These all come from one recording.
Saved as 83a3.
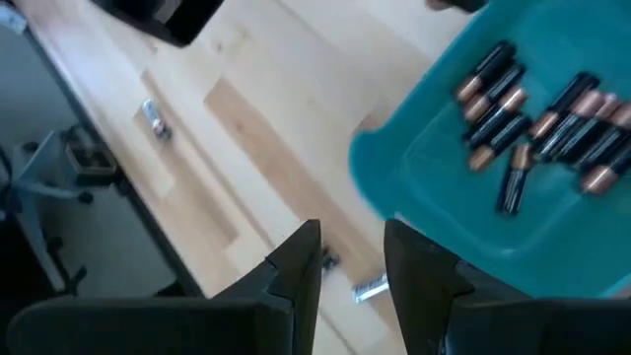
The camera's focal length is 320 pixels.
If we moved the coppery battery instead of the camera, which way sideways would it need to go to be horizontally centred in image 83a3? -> left
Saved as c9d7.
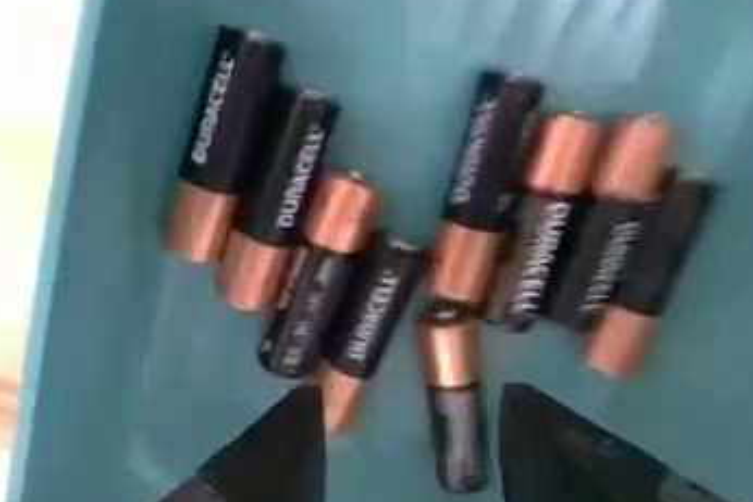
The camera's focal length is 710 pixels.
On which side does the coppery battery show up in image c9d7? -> left
